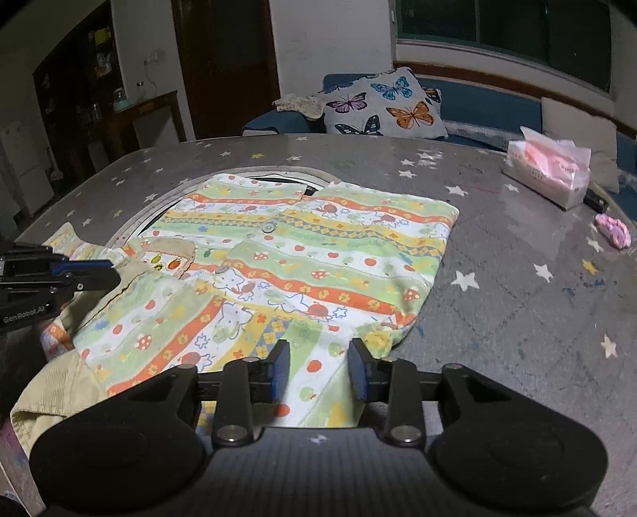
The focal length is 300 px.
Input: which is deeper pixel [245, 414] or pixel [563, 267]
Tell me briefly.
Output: Pixel [563, 267] is further away.
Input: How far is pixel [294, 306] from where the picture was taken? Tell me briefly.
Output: Pixel [294, 306] sits about 20.6 centimetres away.
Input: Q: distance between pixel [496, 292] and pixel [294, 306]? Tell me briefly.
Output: I'd say 15.8 centimetres.
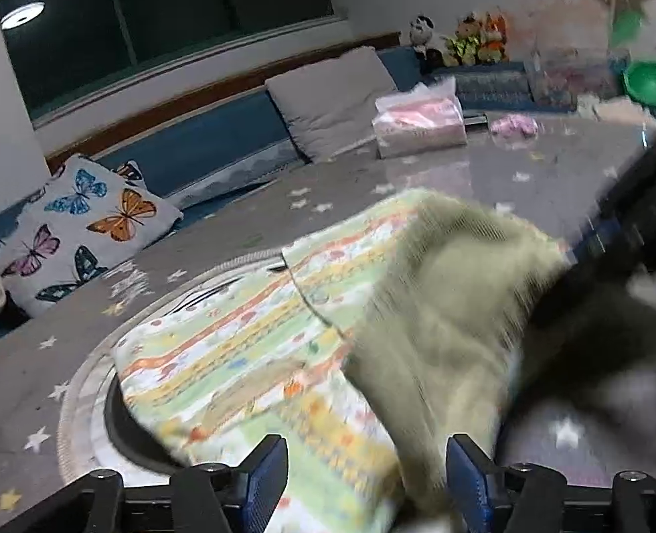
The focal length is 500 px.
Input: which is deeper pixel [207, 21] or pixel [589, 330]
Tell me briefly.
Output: Pixel [207, 21] is further away.
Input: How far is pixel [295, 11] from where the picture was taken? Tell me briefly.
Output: Pixel [295, 11] sits about 300.1 centimetres away.
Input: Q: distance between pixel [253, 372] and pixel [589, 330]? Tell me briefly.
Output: I'd say 20.9 centimetres.
